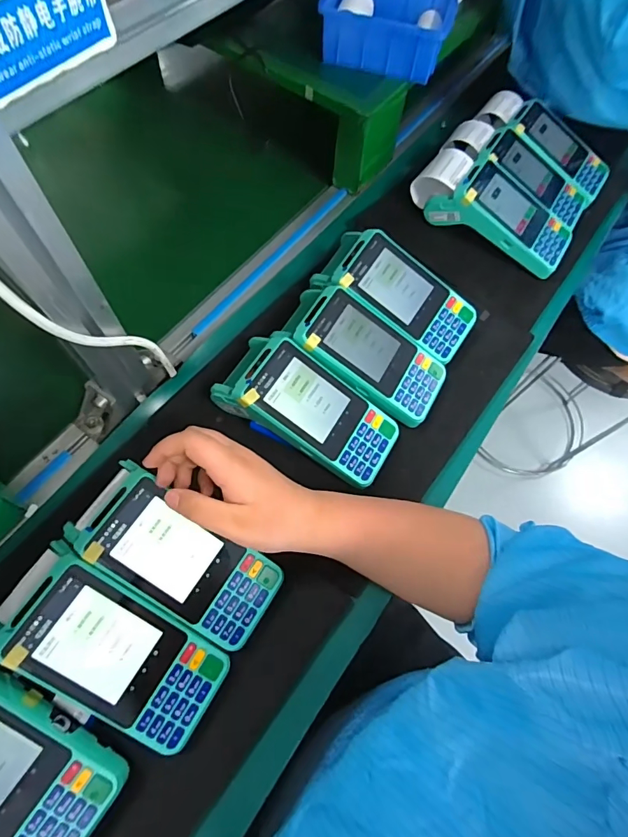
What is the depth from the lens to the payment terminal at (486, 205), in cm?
52.6
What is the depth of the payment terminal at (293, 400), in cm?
40.0
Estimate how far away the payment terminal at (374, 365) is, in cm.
42.8
